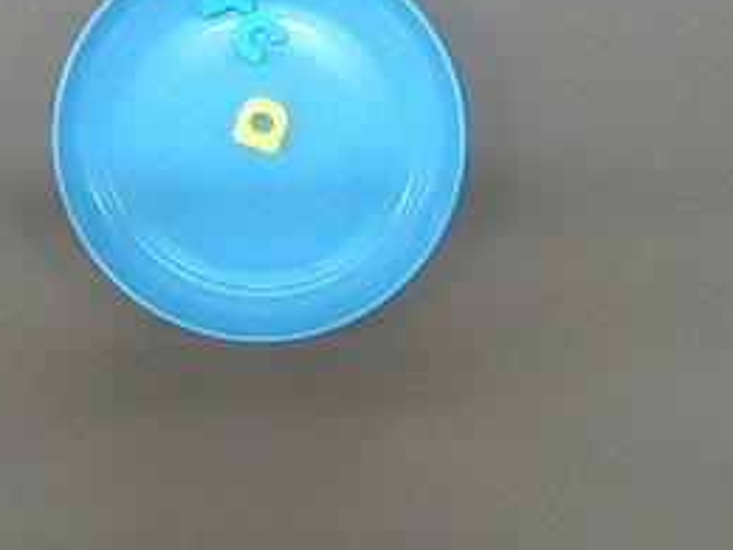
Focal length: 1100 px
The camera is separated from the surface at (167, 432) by 583 millimetres.
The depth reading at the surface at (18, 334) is 562 millimetres.
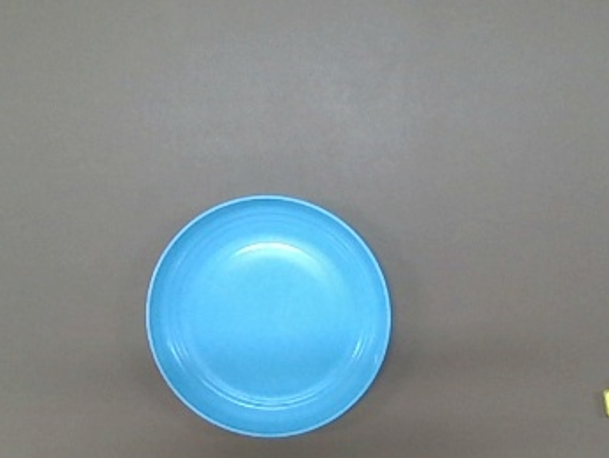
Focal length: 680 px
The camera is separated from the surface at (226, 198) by 571 millimetres.
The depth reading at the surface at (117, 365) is 577 millimetres.
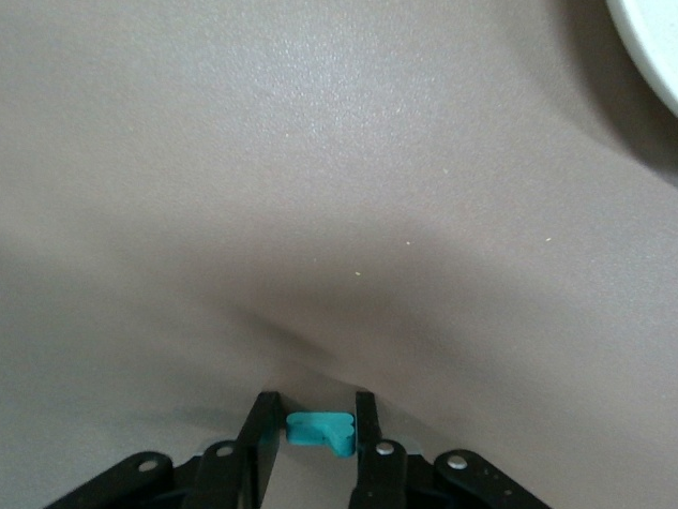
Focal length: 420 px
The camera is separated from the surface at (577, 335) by 152 millimetres.
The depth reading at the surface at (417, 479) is 109 millimetres.
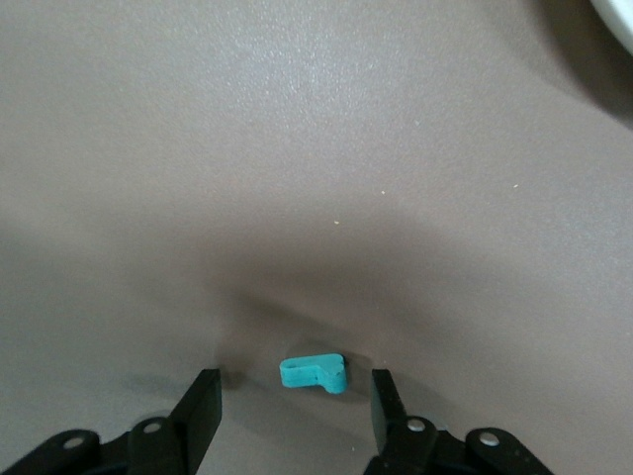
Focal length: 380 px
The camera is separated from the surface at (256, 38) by 133 millimetres.
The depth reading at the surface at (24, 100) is 137 millimetres.
